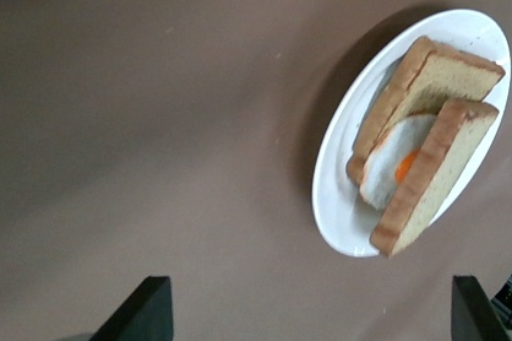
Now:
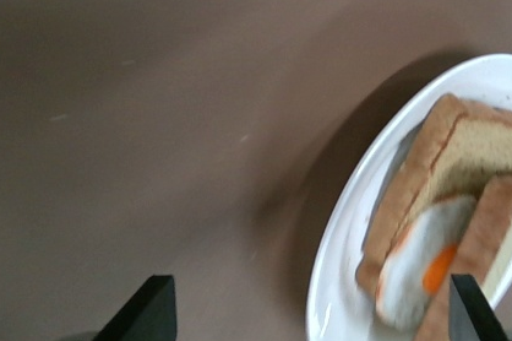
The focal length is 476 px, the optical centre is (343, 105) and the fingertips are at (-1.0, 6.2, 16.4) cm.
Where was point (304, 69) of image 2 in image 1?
[321, 10]
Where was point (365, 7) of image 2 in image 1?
out of view
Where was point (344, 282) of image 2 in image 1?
[338, 171]
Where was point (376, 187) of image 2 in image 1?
[366, 102]
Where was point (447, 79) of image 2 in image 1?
[424, 24]
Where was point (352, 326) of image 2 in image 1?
[341, 203]
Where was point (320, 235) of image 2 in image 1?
[323, 134]
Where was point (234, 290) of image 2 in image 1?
[263, 168]
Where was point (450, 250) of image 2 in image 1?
[416, 151]
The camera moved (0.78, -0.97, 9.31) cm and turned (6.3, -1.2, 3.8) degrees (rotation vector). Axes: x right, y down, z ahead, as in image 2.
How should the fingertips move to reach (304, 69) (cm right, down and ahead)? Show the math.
Same point in image 1: (321, 10)
Lens distortion: small
With the camera's turn undone = (321, 10) rotated by (-6.3, 1.2, -3.8) degrees = (327, 65)
Parallax in x = 327 - 304 = 23 px
Pixels from centre = 327 - 343 = -16 px
Depth = (focal length * move right - pixels from centre * move ahead) / parallax = (476 * 0.78 - (-16) * 9.31) / 23 = (371.28 - (-148.96)) / 23 = 520.24 / 23 = 22.6 cm
Right of the camera = (x - centre x) * depth / focal length = (304 - 343) * 22.6 / 476 = -1.9 cm
Down from the camera = (y - centre y) * depth / focal length = (69 - 105) * 22.6 / 476 = -1.7 cm
Offset = (right, down, depth) - fingertips = (-1.9, -1.7, 22.6) - (-1.0, 6.2, 16.4) = (-0.9, -7.9, 6.2) cm
Is that point where the fingertips would close? no
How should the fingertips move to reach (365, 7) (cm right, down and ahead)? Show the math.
Same point in image 1: out of view, so can't triangulate
Depth by eye: about 23.2 cm
Right of the camera = (x - centre x) * depth / focal length = (365 - 343) * 23.2 / 476 = 1.1 cm
Down from the camera = (y - centre y) * depth / focal length = (7 - 105) * 23.2 / 476 = -4.8 cm
Offset = (right, down, depth) - fingertips = (1.1, -4.8, 23.2) - (-1.0, 6.2, 16.4) = (2.1, -11.0, 6.8) cm
Is that point where the fingertips would close? no
